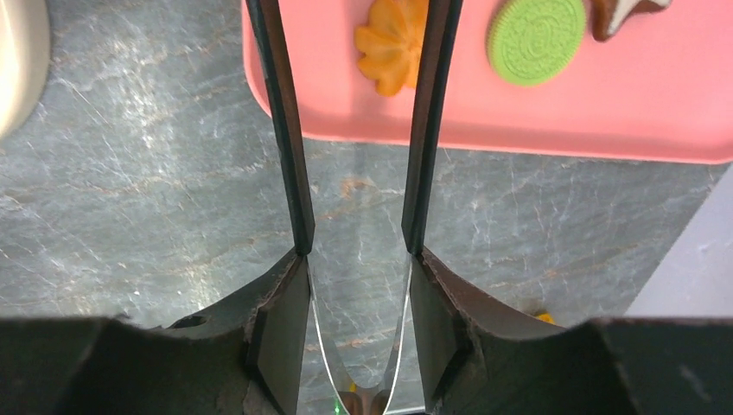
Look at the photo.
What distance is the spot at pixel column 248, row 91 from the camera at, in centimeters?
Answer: 17.1 cm
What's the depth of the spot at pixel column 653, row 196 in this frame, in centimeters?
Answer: 25.7 cm
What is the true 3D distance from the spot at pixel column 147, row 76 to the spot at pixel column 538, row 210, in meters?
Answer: 0.234 m
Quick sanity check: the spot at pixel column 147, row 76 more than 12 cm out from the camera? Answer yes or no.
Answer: Yes
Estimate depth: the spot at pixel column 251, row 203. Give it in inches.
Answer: 8.2 in
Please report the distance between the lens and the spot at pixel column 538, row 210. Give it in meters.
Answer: 0.247 m
